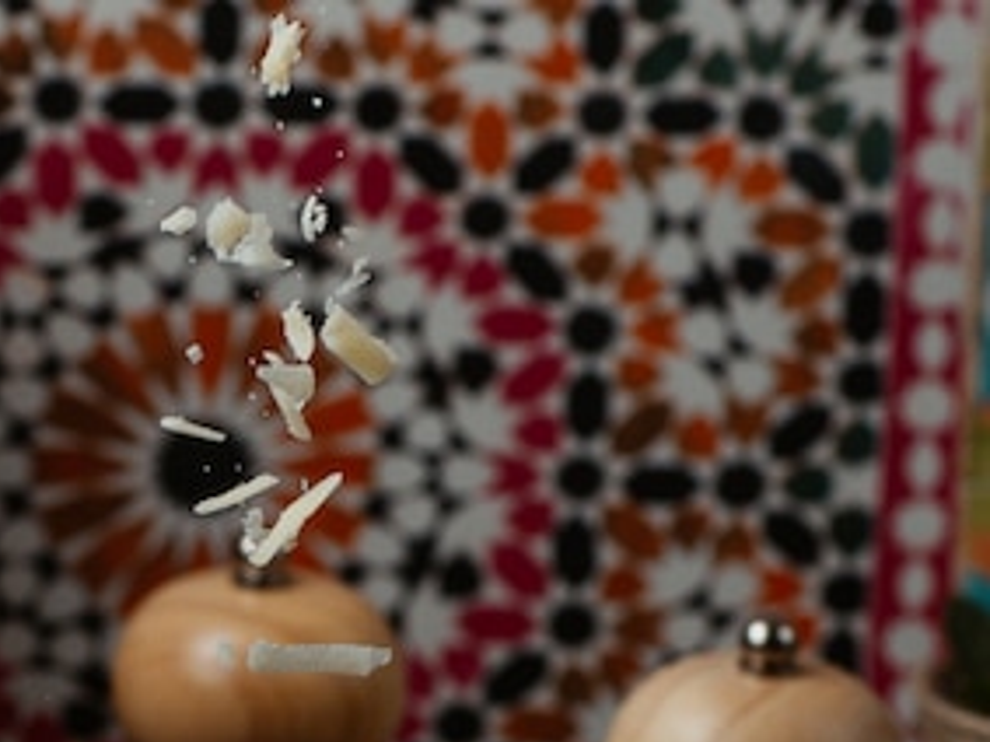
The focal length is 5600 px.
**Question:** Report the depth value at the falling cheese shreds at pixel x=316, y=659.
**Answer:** 3.4 ft

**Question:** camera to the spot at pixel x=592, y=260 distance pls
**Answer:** 3.9 ft

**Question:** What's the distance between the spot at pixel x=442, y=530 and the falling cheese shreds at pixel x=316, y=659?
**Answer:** 0.6 ft

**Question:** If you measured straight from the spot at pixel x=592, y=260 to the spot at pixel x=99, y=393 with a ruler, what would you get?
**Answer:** 0.4 ft

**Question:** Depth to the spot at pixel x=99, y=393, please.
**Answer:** 4.0 ft

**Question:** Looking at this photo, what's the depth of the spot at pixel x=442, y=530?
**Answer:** 4.0 ft

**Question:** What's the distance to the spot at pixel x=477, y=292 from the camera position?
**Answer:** 3.9 ft

